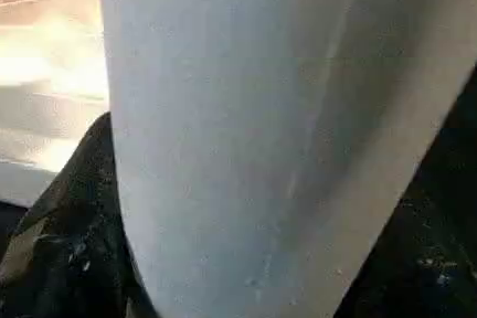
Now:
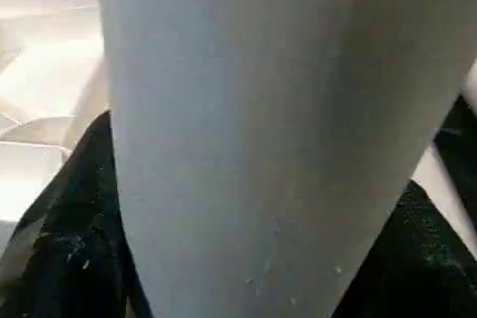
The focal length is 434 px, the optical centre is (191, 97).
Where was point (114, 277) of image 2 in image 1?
on the gripper
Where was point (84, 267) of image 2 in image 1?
on the gripper
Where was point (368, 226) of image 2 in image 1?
on the gripper
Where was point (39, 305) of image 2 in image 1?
on the gripper
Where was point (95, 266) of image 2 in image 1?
on the gripper
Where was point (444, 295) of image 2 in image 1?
on the gripper
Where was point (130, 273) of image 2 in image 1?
on the gripper
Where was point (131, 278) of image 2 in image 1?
on the gripper
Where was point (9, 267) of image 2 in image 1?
on the gripper
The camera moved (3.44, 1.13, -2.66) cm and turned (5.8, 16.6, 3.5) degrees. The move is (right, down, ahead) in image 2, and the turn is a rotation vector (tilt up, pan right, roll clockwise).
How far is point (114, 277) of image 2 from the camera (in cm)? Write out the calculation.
Match in image 1: it moves with the camera, so can't triangulate
Depth by eye ≈ 7.0 cm
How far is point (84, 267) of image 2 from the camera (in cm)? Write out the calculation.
Match in image 1: it moves with the camera, so can't triangulate
Depth by eye ≈ 6.3 cm
